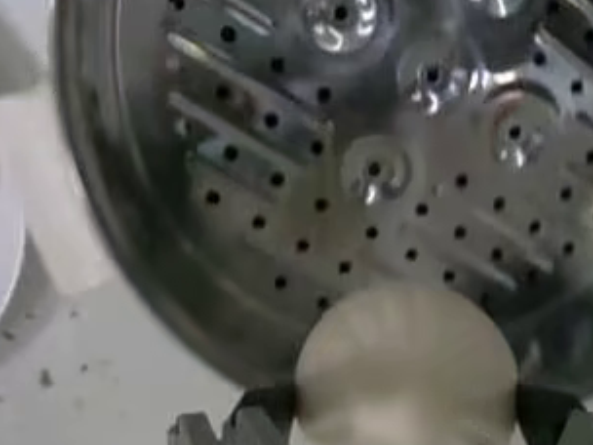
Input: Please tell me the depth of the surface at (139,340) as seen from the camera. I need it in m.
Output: Looks like 0.475m.
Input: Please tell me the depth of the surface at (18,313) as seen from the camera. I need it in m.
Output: Looks like 0.466m.
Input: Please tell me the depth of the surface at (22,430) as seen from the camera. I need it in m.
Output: Looks like 0.494m.
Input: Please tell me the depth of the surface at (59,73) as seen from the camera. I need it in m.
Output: Looks like 0.210m.
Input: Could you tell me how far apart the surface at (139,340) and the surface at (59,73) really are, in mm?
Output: Close to 298mm.
